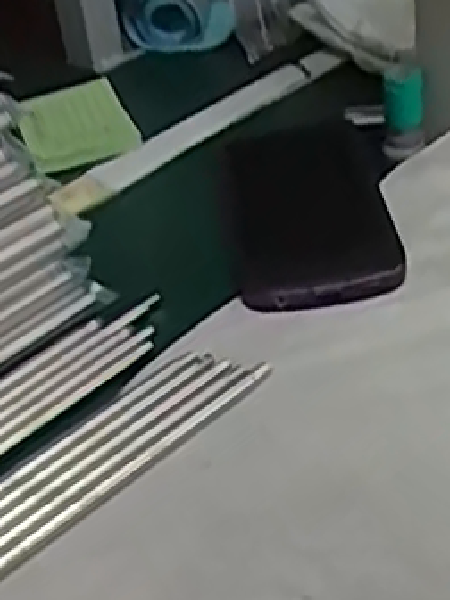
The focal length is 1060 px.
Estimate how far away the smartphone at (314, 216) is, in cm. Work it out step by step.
Opposite edges: (296, 125), (323, 306)
True size parallel to the image plane ~ 9.8 cm
Size in the image = sqrt((323 - 296)**2 + (306 - 125)**2) = 183 px
Distance = focal length * true size / size in the image = 1060 * 9.8 / 183 = 56.8 cm
